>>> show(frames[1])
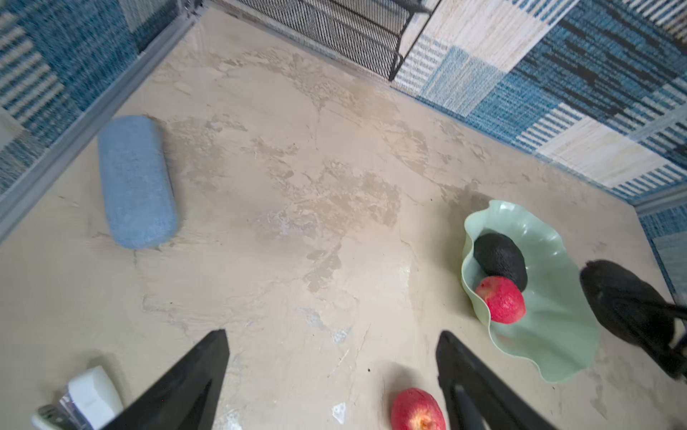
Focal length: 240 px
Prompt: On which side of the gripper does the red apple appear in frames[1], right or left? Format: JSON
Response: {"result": "right"}

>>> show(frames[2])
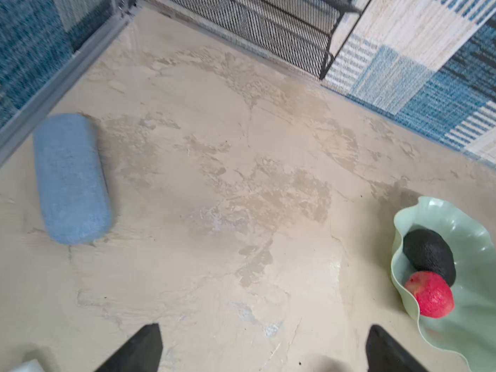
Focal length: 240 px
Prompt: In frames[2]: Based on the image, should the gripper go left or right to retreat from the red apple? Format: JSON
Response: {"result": "left"}

